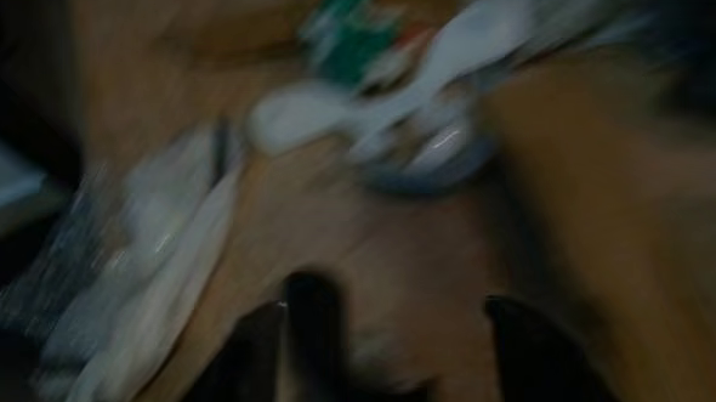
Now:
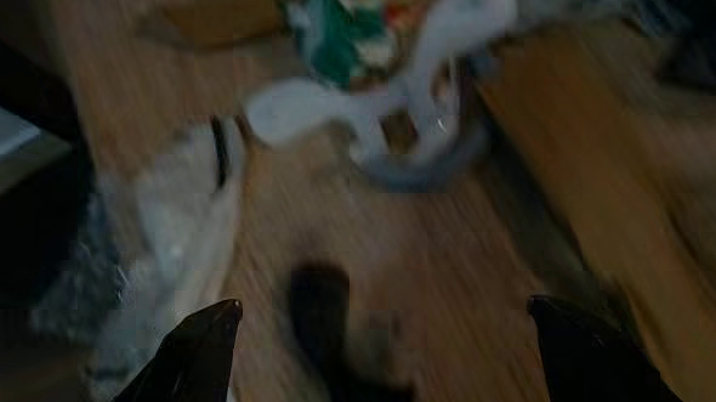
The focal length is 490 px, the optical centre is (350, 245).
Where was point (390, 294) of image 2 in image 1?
[385, 306]
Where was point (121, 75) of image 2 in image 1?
[132, 81]
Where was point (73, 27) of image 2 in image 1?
[91, 38]
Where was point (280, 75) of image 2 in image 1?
[289, 84]
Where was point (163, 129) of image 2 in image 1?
[167, 129]
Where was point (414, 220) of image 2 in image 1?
[413, 234]
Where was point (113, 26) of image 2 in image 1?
[130, 38]
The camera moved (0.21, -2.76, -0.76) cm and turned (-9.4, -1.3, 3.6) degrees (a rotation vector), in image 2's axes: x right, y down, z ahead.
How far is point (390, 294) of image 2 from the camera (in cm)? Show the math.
Same point in image 1: (385, 306)
Lens distortion: small
Without the rotation = (385, 306) rotated by (9.4, 1.3, -3.6) degrees = (397, 223)
Parallax in y = 223 - 294 = -71 px
Pixels from centre = 223 - 245 = -22 px
Depth = (focal length × move down - pixels from centre × move ahead) / parallax = (490 × (-2.76) - (-22) × (-0.76)) / (-71) = (-1352.4 - 16.72) / (-71) = -1369.12 / (-71) = 19.3 cm
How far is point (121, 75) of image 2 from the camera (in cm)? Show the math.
Same point in image 1: (132, 81)
Lens distortion: small
Without the rotation = (132, 81) rotated by (9.4, 1.3, -3.6) degrees = (118, 3)
Parallax in y = 3 - 75 = -72 px
Pixels from centre = 3 - 245 = -242 px
Depth = (focal length × move down - pixels from centre × move ahead) / parallax = (490 × (-2.76) - (-242) × (-0.76)) / (-72) = (-1352.4 - 183.92) / (-72) = -1536.32 / (-72) = 21.3 cm
